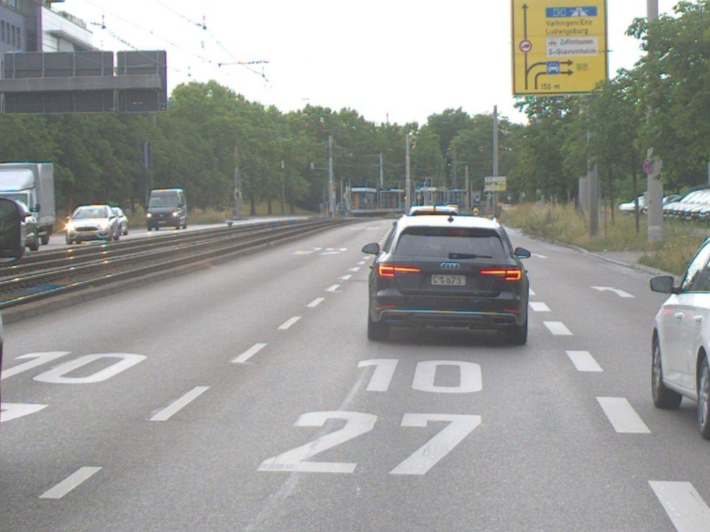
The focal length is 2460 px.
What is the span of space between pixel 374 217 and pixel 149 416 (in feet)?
27.9

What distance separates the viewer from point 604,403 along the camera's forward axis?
19740 millimetres

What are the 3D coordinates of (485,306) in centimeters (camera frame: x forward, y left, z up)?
(2611, -138, -43)

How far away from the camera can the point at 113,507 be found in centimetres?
1287

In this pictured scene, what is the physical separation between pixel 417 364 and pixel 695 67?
2510 cm

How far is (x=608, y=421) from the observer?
721 inches

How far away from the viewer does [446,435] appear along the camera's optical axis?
17.1 meters

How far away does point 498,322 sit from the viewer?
85.5 ft

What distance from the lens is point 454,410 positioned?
19027 millimetres

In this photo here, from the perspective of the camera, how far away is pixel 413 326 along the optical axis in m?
26.7

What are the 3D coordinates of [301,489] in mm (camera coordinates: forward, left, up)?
(13916, 303, -1252)

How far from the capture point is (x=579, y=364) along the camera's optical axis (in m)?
24.0

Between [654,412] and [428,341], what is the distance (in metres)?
8.36

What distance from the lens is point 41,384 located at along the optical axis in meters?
20.5

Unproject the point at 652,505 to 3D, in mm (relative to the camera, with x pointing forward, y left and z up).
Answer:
(13429, -1621, -1299)
